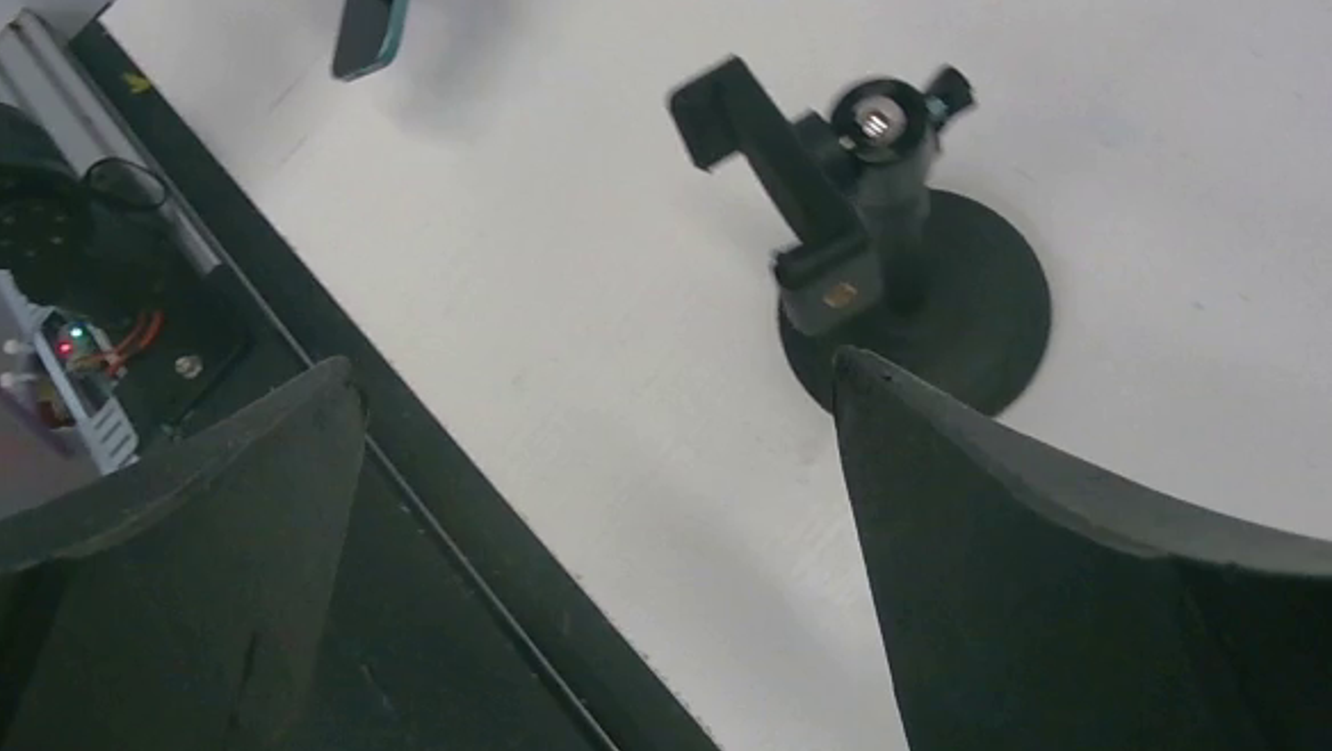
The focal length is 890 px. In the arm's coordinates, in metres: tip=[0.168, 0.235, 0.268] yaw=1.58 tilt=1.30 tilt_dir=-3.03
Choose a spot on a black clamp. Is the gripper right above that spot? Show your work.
Black clamp: pixel (904, 270)
Going straight down, the gripper lands at: (806, 529)
Gap right in the picture ≈ 0.052 m
Gap up in the picture ≈ 0.090 m
Picture right, in the arm's axes = (cos(yaw), sin(yaw)) = (cos(1.58), sin(1.58)) = (-0.009, 1.000)
Picture up, in the arm's axes = (-sin(yaw), cos(yaw)) = (-1.000, -0.009)
Move = gap right × picture right + gap up × picture up = 0.052 × (-0.009, 1.000) + 0.090 × (-1.000, -0.009) = (-0.090, 0.051) m
New position = tip + move = (0.168, 0.235) + (-0.090, 0.051) = (0.078, 0.286) m
Length of the move = √((-0.090)² + 0.051²) = 0.103 m
Lined up (within 0.02 m)? 0.103 ≥ 0.02, so no
